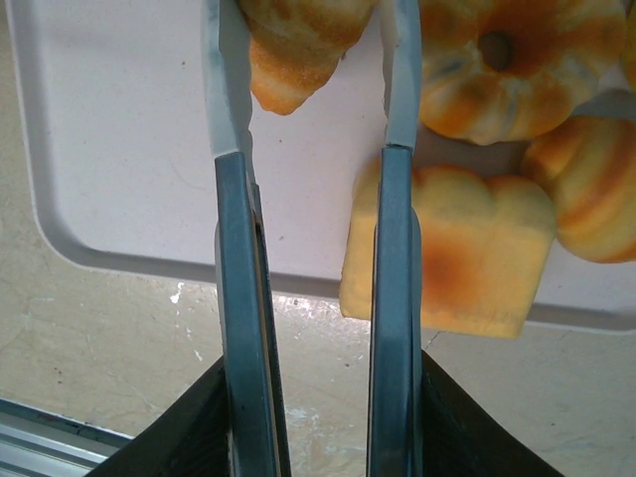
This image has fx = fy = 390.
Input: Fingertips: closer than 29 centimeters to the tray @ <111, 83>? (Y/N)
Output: Y
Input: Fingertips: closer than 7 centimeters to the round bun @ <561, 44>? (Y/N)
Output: N
